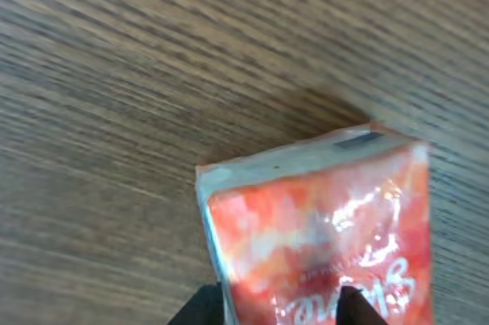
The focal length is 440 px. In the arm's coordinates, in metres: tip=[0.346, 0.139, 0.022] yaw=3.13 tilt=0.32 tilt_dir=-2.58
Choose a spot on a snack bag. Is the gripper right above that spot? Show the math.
Snack bag: pixel (315, 207)
Spot straight below the gripper: (278, 306)
Gap right in the picture ≈ 0.008 m
Gap up in the picture ≈ 0.022 m
Picture right, in the arm's axes = (cos(yaw), sin(yaw)) = (cos(3.13), sin(3.13)) = (-1.000, 0.012)
Picture up, in the arm's axes = (-sin(yaw), cos(yaw)) = (-0.012, -1.000)
Move = gap right * picture right + gap up * picture up = 0.008 * (-1.000, 0.012) + 0.022 * (-0.012, -1.000) = (-0.008, -0.022) m
New position = tip + move = (0.346, 0.139) + (-0.008, -0.022) = (0.338, 0.117) m
Distance to move = sqrt((-0.008)^2 + (-0.022)^2) = 0.023 m
Lined up (within 0.02 m)? 0.023 >= 0.02, so no
